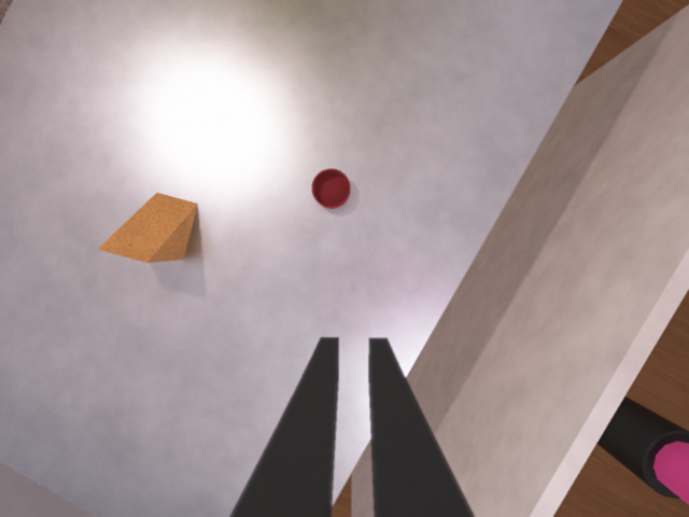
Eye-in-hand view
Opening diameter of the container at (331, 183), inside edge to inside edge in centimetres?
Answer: 4.5 cm
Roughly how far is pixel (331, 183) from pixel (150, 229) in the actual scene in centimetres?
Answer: 23.0 cm
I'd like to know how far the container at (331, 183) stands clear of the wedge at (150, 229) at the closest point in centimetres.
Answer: 15.6 cm
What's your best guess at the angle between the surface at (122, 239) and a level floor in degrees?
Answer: 53°
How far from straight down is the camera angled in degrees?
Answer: 2°
